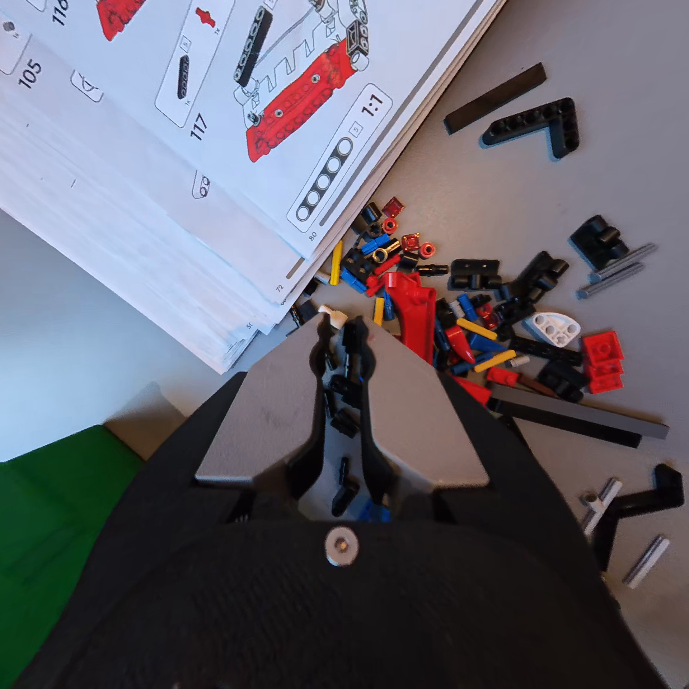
**Question:** From the camera, how far is the open instruction booklet located at (186, 186)?
(a) 25.4cm (b) 14.4cm
**Answer:** b

**Question:** How far does the camera sit from the surface at (116, 142)?
(a) 3.3cm (b) 14.3cm (c) 6.9cm (d) 1.6cm
**Answer:** b

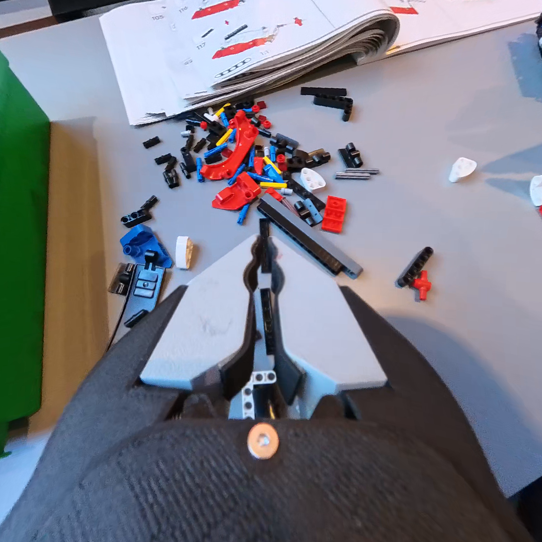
**Question:** From the camera, how far is the thin black beam located at (264, 226)?
(a) 21.3cm (b) 31.8cm
**Answer:** a

**Question:** How far does the camera sit from the surface at (60, 352)?
(a) 18.1cm (b) 11.7cm
**Answer:** a

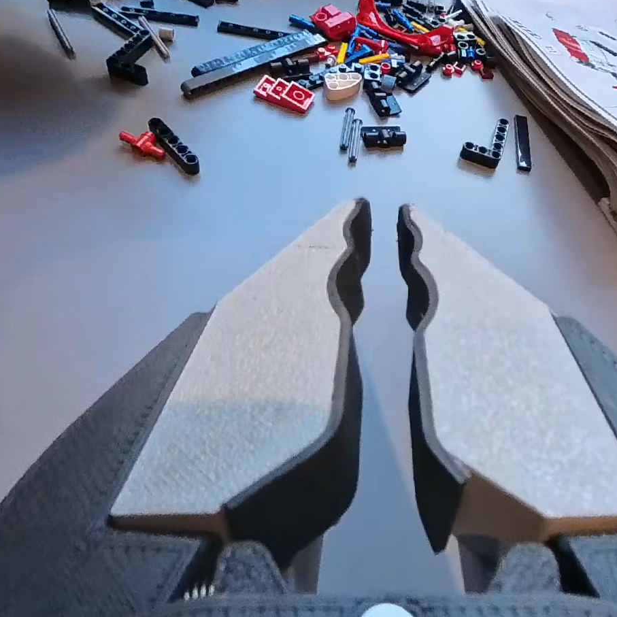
**Question:** From the camera, how far is the surface at (562, 479)?
(a) 6.7cm (b) 10.8cm (c) 17.5cm
**Answer:** a

**Question:** How far does the camera sit from the surface at (552, 140)?
(a) 139.2cm (b) 289.8cm (c) 32.1cm (d) 66.8cm
**Answer:** c

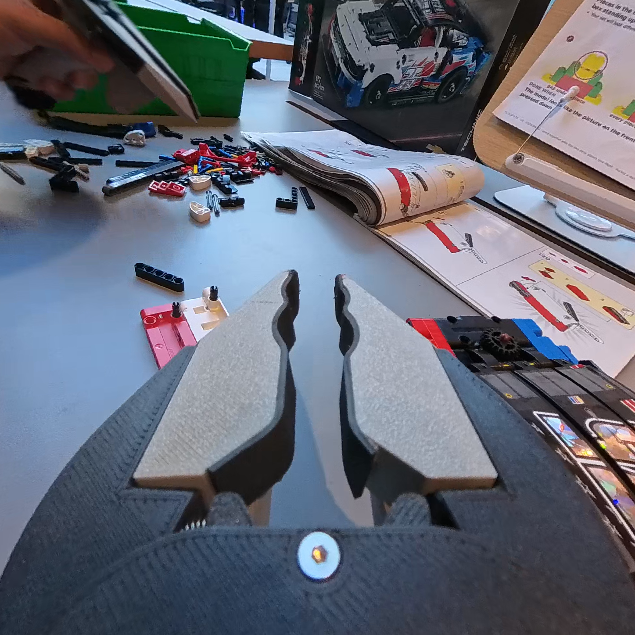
**Question:** From the camera, how far is the red-and-white flat assembly located at (178, 324)?
(a) 71.8cm (b) 12.5cm (c) 22.3cm (d) 40.0cm
**Answer:** c

**Question:** How far does the camera sit from the partly built car model located at (534, 370)?
(a) 8.0cm (b) 17.6cm
**Answer:** b

